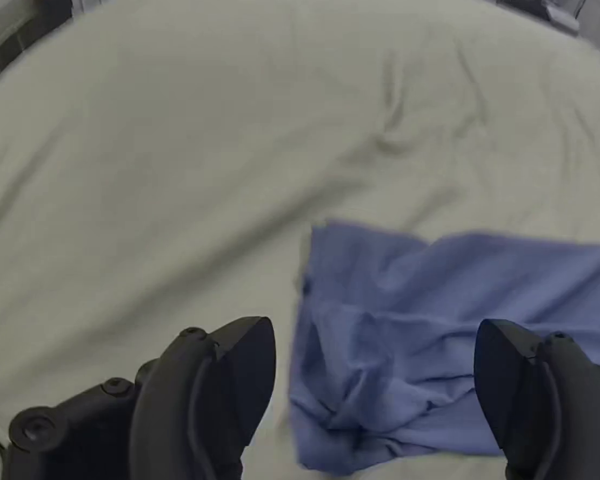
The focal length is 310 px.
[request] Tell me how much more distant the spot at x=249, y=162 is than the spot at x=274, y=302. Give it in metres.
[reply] 0.053
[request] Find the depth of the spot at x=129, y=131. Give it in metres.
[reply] 0.280
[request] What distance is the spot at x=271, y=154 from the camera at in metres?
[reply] 0.257
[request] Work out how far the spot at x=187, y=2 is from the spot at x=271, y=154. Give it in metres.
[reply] 0.520
